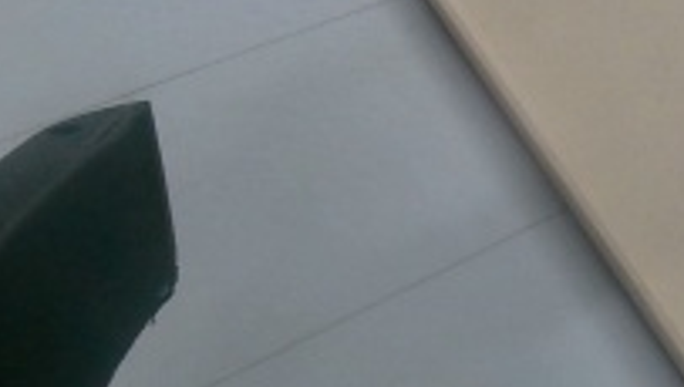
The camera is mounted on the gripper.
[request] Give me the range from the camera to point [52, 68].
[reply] Looks like 23.6cm.
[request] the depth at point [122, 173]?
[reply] Point [122, 173] sits about 8.4cm away.
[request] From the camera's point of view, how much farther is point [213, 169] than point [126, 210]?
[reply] Approximately 13.4cm.
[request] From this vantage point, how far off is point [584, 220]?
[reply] 19.5cm.
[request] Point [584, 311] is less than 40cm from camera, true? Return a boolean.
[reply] true
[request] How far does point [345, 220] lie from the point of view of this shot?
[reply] About 20.8cm from the camera.
